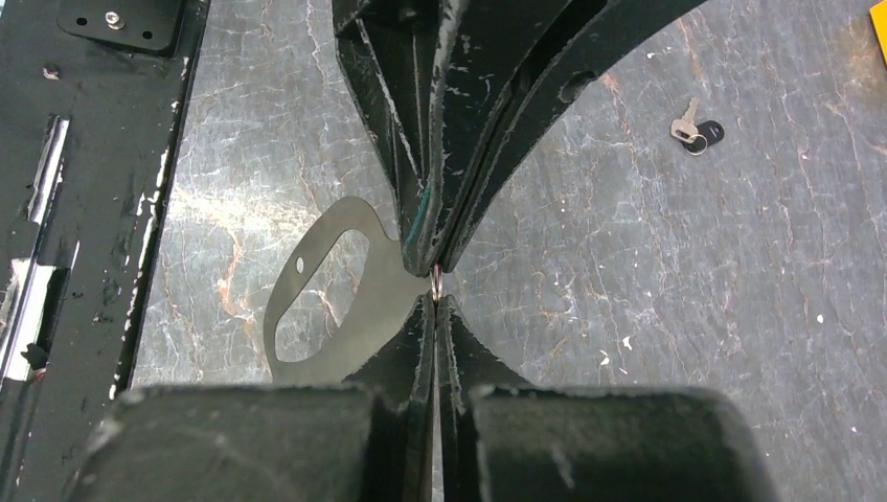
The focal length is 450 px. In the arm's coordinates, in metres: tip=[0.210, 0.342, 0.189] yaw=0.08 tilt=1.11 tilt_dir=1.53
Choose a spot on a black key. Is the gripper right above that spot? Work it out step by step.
Black key: pixel (696, 133)
Going straight down, the gripper lands at: (377, 325)
Error right in the picture ≈ 0.282 m
Error up in the picture ≈ 0.175 m
Picture right, in the arm's axes = (cos(yaw), sin(yaw)) = (cos(0.08), sin(0.08)) = (0.997, 0.080)
Picture up, in the arm's axes = (-sin(yaw), cos(yaw)) = (-0.080, 0.997)
Move = error right × picture right + error up × picture up = 0.282 × (0.997, 0.080) + 0.175 × (-0.080, 0.997) = (0.267, 0.197) m
Goal = tip + move = (0.210, 0.342) + (0.267, 0.197) = (0.477, 0.539) m
Length of the move = √(0.267² + 0.197²) = 0.332 m
Lined up (within 0.02 m)? 0.332 ≥ 0.02, so no
